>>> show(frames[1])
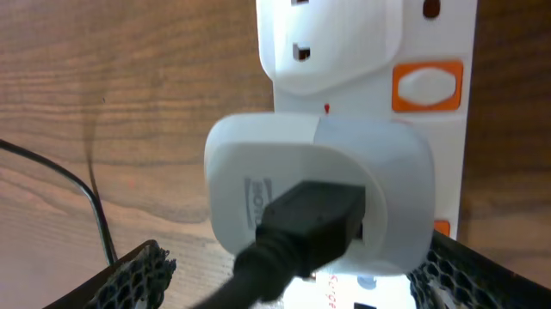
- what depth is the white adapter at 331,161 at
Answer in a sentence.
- The camera sees the white adapter at 331,161 at a depth of 6.9cm.
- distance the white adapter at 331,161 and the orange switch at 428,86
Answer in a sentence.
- The distance of the white adapter at 331,161 from the orange switch at 428,86 is about 4.6cm.
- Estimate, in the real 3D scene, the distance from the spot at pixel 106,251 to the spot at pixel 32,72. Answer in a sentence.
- distance from the spot at pixel 106,251 to the spot at pixel 32,72 is roughly 14.4cm
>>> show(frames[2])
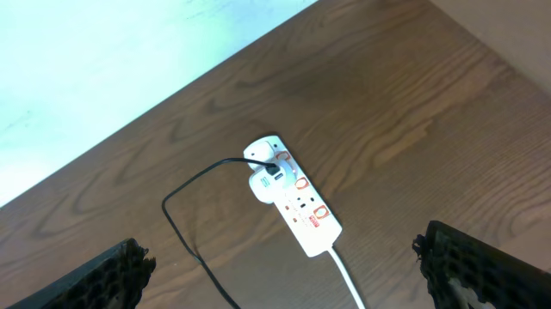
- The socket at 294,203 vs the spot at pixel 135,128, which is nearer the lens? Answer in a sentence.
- The nearer to the camera, of the socket at 294,203 and the spot at pixel 135,128, is the socket at 294,203.
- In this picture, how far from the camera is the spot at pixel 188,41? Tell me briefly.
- The spot at pixel 188,41 sits 50.7cm from the camera.
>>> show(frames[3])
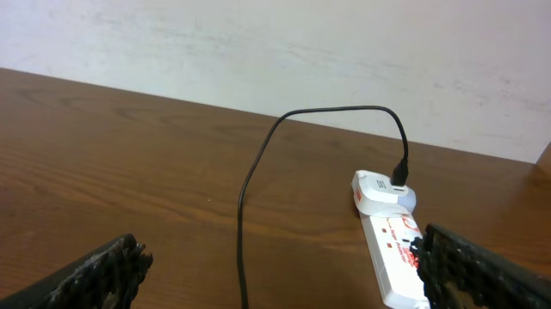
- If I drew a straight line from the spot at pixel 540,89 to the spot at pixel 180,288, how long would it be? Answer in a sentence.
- The distance of the spot at pixel 540,89 from the spot at pixel 180,288 is about 72.8cm.
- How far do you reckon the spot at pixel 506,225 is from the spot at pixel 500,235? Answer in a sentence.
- As the crow flies, the spot at pixel 506,225 to the spot at pixel 500,235 is 3.6cm.
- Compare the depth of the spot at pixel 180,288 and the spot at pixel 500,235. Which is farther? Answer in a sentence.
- Between the spot at pixel 180,288 and the spot at pixel 500,235, the more distant from the lens is the spot at pixel 500,235.
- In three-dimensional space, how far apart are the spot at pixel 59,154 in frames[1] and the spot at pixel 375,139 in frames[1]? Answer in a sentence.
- Going straight from the spot at pixel 59,154 in frames[1] to the spot at pixel 375,139 in frames[1] covers 23.9cm.
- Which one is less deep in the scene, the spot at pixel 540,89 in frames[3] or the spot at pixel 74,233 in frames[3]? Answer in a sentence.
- Of the spot at pixel 540,89 in frames[3] and the spot at pixel 74,233 in frames[3], nearest the camera position is the spot at pixel 74,233 in frames[3].
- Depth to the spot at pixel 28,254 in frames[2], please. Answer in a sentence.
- From the lens, the spot at pixel 28,254 in frames[2] is about 53.8cm away.
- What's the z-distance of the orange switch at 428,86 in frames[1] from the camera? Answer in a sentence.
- The depth of the orange switch at 428,86 in frames[1] is 8.8cm.
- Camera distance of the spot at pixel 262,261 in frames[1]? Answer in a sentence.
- Looking through the camera, the spot at pixel 262,261 in frames[1] is about 3.8cm away.
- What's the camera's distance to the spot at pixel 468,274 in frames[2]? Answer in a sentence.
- The z-distance from the camera to the spot at pixel 468,274 in frames[2] is 6.8cm.
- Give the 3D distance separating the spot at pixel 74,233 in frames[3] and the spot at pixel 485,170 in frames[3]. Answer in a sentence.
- As the crow flies, the spot at pixel 74,233 in frames[3] to the spot at pixel 485,170 in frames[3] is 68.5cm.
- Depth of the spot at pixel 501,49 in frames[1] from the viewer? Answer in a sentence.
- From where the picture was taken, the spot at pixel 501,49 in frames[1] is about 9.8cm away.
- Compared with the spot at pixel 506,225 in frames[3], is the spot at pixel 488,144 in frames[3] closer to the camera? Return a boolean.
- False
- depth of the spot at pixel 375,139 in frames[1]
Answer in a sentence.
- The camera is separated from the spot at pixel 375,139 in frames[1] by 7.0cm.
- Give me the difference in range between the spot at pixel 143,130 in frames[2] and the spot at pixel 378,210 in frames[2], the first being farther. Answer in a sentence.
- Subtracting the depth of the spot at pixel 378,210 in frames[2] from that of the spot at pixel 143,130 in frames[2] gives 14.1cm.
